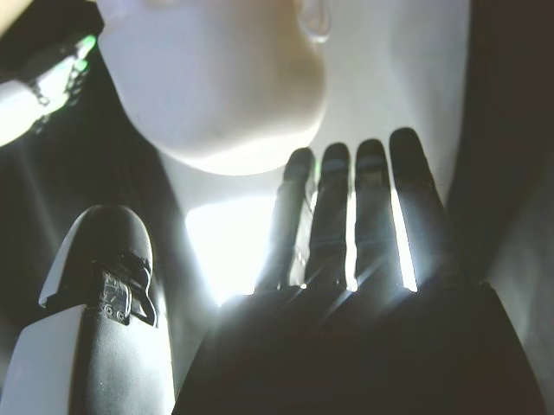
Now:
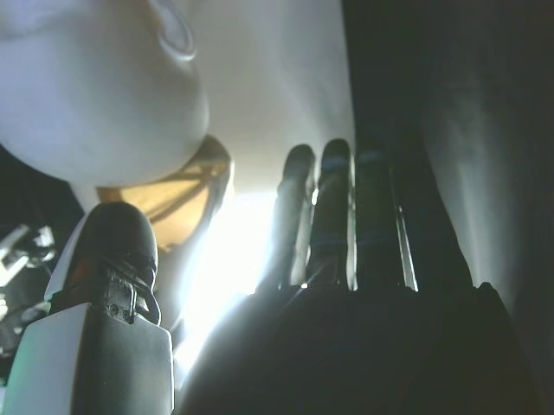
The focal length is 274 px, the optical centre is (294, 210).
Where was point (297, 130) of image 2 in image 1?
[393, 122]
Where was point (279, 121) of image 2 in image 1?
[375, 111]
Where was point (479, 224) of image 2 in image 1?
out of view
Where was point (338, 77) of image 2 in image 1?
[452, 64]
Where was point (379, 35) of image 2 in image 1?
[513, 15]
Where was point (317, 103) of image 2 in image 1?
[422, 93]
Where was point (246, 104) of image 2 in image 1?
[341, 90]
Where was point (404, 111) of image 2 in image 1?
[531, 107]
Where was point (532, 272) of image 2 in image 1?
out of view
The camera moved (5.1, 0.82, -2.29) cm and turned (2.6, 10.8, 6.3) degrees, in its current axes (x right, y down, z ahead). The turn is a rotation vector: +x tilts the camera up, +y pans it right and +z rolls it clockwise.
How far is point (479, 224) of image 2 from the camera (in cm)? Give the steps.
In image 1: out of view, so can't triangulate
Estimated depth ≈ 43.6 cm
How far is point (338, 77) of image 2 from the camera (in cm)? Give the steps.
In image 1: (452, 64)
Lens distortion: too large to triangulate
Estimated depth ≈ 41.2 cm
